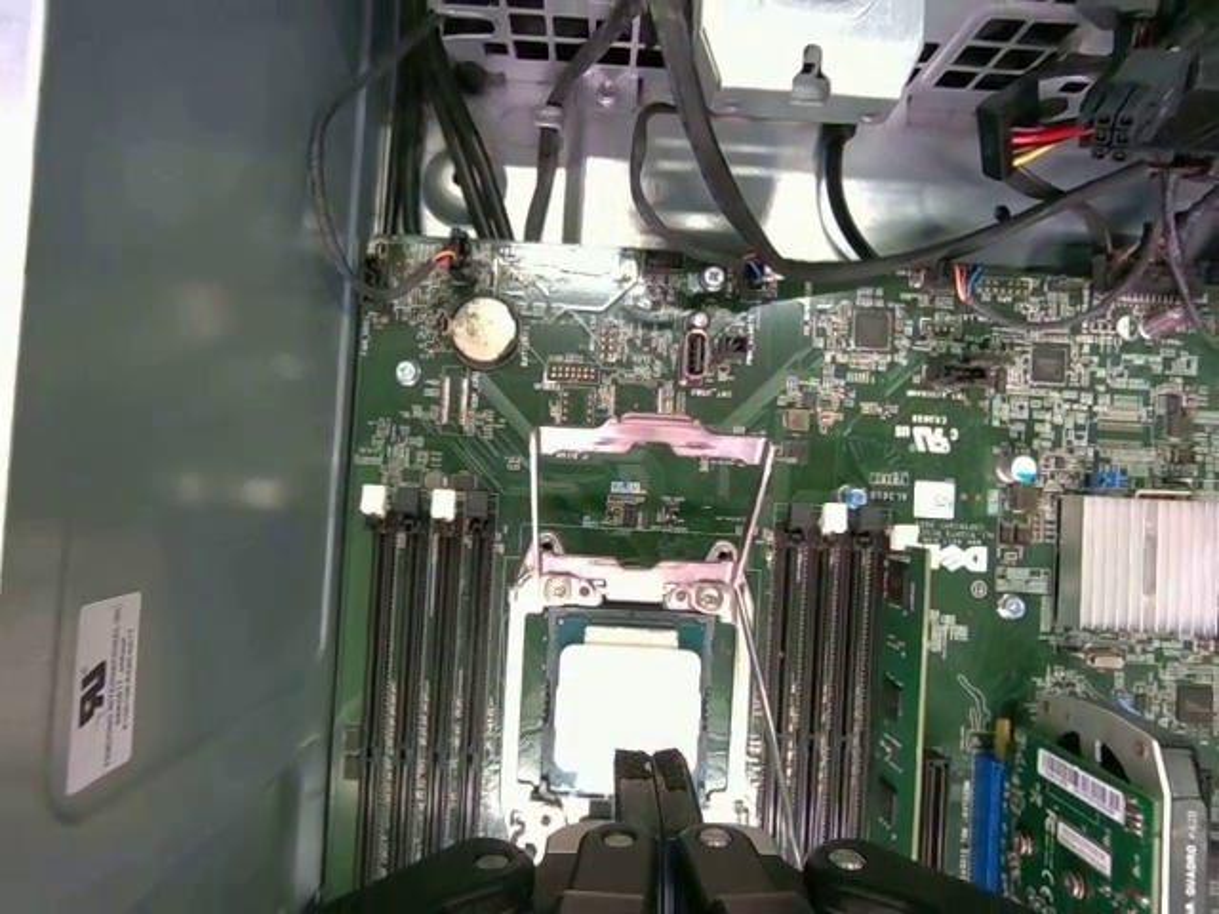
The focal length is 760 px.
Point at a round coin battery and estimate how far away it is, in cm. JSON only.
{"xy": [486, 330], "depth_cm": 23.2}
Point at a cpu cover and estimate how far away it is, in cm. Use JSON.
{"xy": [648, 435], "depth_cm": 23.6}
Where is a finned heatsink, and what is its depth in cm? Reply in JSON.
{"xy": [1141, 560], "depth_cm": 23.0}
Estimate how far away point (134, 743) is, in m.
0.133
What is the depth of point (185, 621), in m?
0.148
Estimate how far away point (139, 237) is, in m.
0.120
